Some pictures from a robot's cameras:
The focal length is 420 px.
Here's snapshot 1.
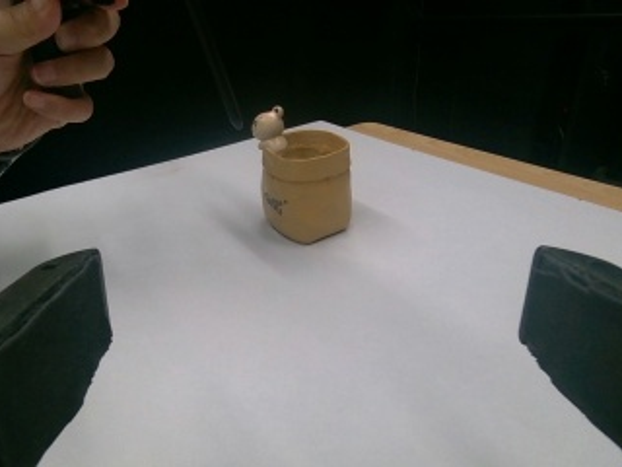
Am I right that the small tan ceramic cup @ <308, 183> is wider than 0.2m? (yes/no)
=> no
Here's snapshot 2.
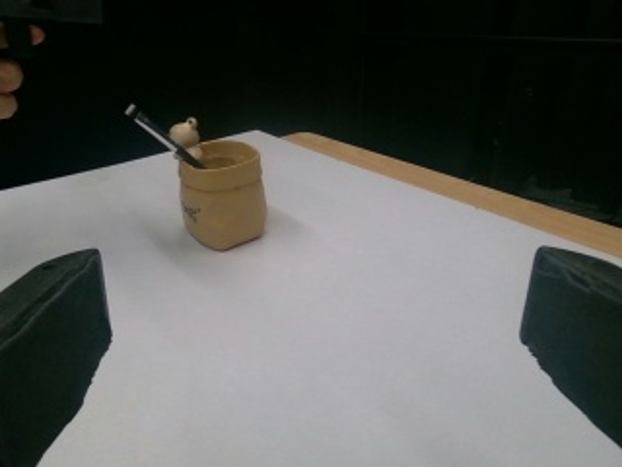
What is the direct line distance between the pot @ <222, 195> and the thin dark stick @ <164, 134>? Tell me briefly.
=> Looks like 0.068m.
